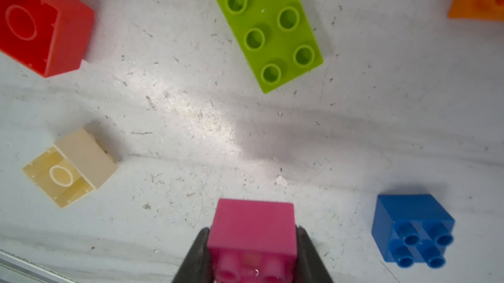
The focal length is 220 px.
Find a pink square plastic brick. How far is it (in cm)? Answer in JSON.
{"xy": [252, 239], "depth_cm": 7.7}
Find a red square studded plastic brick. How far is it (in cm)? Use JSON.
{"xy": [34, 21], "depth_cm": 9.1}
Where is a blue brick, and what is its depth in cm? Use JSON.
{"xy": [413, 224], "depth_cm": 11.7}
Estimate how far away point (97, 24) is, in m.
0.111
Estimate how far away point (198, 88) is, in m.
0.118
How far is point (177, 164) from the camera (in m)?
0.136
